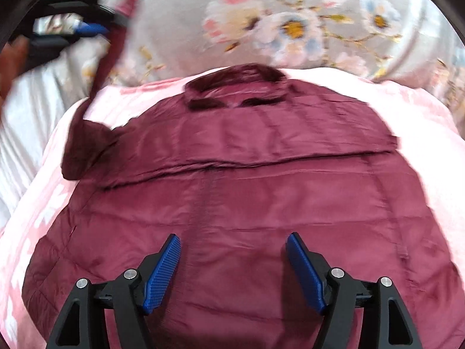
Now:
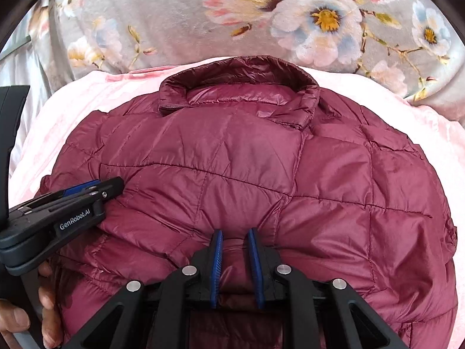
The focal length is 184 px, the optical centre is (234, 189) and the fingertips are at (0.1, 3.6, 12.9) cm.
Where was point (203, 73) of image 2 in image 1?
[211, 79]
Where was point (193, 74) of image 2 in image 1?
[204, 80]
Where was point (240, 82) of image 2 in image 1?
[238, 83]
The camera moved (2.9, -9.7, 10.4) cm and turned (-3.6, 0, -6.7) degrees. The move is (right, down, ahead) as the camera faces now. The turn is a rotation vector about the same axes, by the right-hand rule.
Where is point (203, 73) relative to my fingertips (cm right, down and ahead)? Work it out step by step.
Match in image 1: (211, 79)
Lens distortion: too large to triangulate
Depth by eye ≈ 24.7 cm
Right of the camera ≈ -4.9 cm
Down from the camera ≈ -18.5 cm
From the fingertips = (right, down, depth) − fingertips = (-4.9, -18.5, 24.7) − (0.1, 3.6, 12.9) = (-5.0, -22.1, 11.8) cm
Would closing now pinch that exact spot? no
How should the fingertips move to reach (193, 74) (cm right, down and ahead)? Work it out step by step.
Match in image 1: (204, 80)
Lens distortion: too large to triangulate
Depth by eye ≈ 24.4 cm
Right of the camera ≈ -6.5 cm
Down from the camera ≈ -18.3 cm
From the fingertips = (right, down, depth) − fingertips = (-6.5, -18.3, 24.4) − (0.1, 3.6, 12.9) = (-6.6, -21.9, 11.5) cm
Would closing now pinch that exact spot? no
